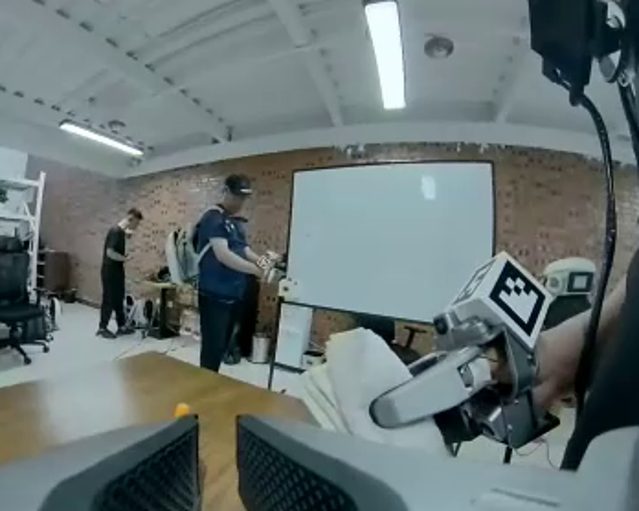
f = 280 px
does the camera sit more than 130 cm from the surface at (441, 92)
Yes.
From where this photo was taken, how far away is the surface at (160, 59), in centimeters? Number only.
206
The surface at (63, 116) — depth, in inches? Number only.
95
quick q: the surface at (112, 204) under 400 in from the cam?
Yes.
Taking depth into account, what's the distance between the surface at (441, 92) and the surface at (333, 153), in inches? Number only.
52
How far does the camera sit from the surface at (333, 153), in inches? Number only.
128
